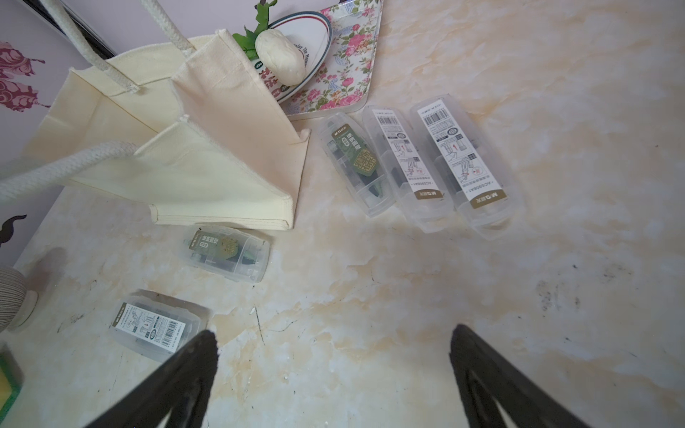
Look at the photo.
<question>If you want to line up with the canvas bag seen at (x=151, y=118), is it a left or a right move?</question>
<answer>left</answer>
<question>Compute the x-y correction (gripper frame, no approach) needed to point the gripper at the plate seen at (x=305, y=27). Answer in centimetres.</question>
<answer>left: 4.9 centimetres; up: 15.5 centimetres</answer>
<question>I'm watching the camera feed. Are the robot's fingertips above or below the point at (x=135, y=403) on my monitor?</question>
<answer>above</answer>
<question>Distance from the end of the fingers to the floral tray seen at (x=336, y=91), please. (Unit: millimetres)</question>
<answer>around 297 millimetres</answer>
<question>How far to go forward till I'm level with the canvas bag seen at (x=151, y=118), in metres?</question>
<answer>around 0.266 metres</answer>
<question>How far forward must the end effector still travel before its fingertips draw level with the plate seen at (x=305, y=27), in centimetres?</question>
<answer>around 39.7 centimetres</answer>
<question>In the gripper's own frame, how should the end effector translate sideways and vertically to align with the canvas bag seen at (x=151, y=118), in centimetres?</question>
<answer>left: 24.4 centimetres; up: 4.3 centimetres</answer>
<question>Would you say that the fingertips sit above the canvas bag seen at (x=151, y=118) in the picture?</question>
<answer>no</answer>
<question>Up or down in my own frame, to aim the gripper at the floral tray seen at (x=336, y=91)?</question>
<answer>up</answer>
